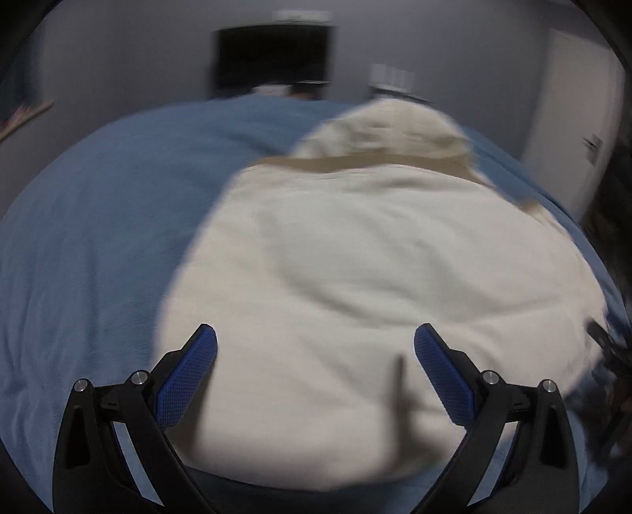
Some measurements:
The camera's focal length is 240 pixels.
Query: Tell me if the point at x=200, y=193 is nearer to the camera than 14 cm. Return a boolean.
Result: False
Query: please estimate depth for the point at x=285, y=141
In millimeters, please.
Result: 355 mm.
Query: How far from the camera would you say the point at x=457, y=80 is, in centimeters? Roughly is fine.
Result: 110 cm.
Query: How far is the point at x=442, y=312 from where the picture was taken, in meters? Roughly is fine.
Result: 0.13 m.
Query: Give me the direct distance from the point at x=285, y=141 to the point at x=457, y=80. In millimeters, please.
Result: 1636 mm.
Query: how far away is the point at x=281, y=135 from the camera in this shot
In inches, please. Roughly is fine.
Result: 15 in.
